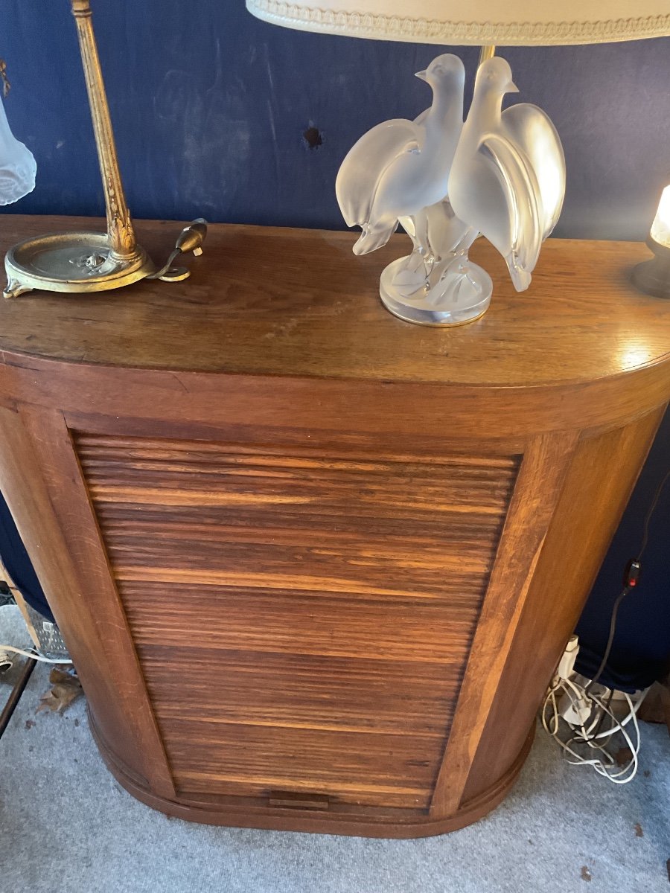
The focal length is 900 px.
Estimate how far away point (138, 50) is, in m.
0.984
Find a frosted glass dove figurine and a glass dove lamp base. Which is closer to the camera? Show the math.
Frosted glass dove figurine: pixel (454, 193), depth ≈ 81.5 cm
Glass dove lamp base: pixel (437, 296), depth ≈ 90.8 cm
Compare the depths: 81.5 < 90.8
Answer: frosted glass dove figurine
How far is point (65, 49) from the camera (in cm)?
99.0
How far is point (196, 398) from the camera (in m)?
0.841
